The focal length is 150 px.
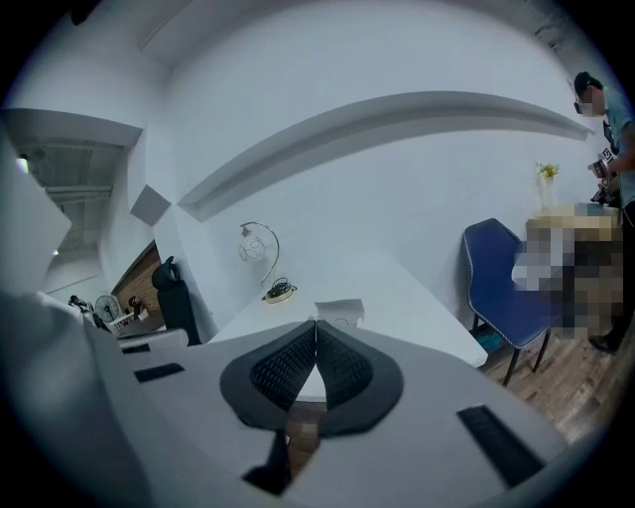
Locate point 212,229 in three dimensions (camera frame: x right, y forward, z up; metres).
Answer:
(-0.700, 0.871, 0.147)

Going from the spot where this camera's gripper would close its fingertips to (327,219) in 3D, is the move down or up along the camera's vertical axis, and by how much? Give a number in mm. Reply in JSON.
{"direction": "up", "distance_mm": 211}

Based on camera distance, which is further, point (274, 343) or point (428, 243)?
point (428, 243)

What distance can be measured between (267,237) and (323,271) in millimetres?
364

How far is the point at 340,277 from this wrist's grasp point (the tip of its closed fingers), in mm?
651

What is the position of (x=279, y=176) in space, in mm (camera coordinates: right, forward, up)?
(-204, 723, 396)

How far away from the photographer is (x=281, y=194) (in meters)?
0.74

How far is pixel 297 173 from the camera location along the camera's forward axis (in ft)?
2.31

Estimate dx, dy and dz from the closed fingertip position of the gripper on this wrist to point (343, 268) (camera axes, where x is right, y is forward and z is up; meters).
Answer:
(0.139, 0.661, -0.033)

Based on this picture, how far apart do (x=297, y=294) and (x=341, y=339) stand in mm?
664

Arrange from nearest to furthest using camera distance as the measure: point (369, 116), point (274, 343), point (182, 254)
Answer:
point (274, 343)
point (369, 116)
point (182, 254)

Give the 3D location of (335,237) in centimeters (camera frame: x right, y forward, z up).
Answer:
(8.7, 74.1, 7.1)

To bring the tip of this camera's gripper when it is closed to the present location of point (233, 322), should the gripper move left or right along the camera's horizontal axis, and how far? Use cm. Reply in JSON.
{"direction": "left", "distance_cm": 37.4}

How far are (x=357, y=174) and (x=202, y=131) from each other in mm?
890

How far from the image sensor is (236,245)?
858 millimetres

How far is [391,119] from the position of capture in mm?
558

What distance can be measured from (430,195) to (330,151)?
1.752 feet

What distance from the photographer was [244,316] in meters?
0.63

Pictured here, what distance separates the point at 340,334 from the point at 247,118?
0.88m

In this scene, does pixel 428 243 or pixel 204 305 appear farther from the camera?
pixel 204 305

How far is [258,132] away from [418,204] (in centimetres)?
81.5

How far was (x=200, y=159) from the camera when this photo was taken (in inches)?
24.21

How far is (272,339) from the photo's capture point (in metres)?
0.08

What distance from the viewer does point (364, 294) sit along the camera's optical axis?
20.18 inches

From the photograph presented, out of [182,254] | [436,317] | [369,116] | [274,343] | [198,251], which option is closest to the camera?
[274,343]

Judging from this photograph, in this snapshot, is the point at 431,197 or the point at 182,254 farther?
the point at 182,254

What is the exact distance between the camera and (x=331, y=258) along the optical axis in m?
0.77
